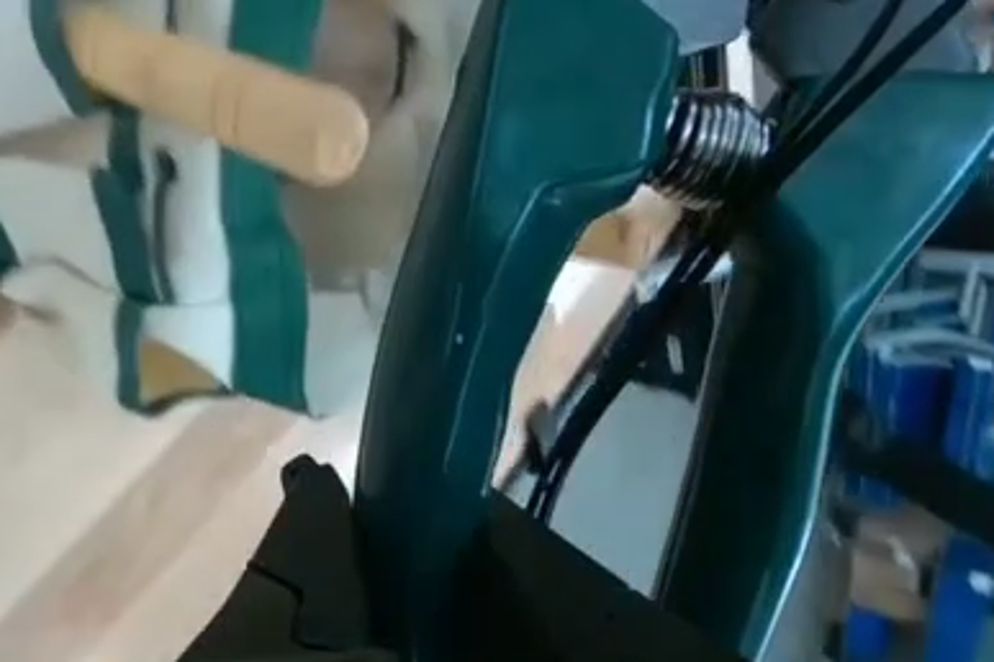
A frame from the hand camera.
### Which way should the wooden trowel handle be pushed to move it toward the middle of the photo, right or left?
right

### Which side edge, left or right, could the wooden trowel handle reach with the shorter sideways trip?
left

